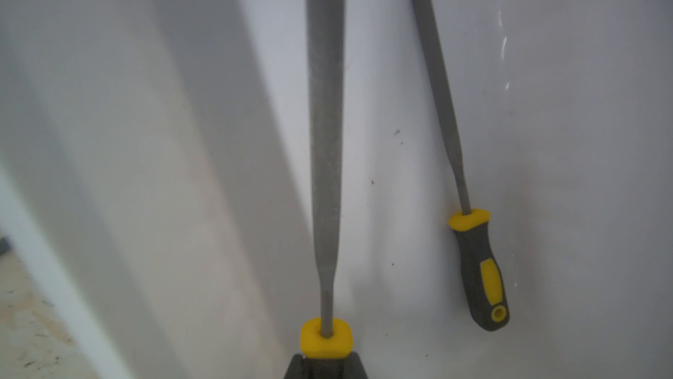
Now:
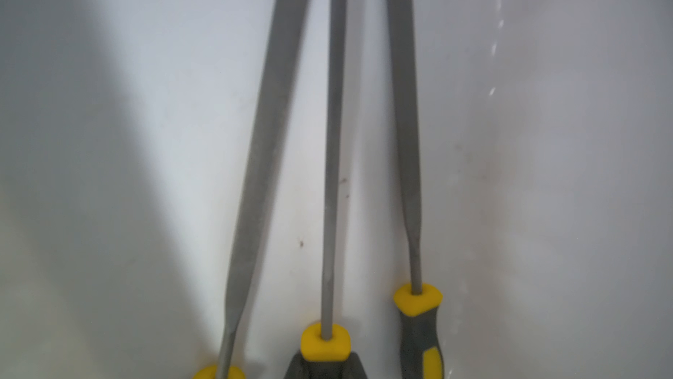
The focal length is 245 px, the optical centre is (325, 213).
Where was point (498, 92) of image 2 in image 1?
[504, 50]
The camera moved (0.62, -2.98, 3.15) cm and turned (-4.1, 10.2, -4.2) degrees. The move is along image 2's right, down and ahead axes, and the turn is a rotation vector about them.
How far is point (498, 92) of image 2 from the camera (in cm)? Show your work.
In image 1: (504, 50)
Lens distortion: small, but non-square pixels can throw off triangulation
Depth ≈ 7.4 cm
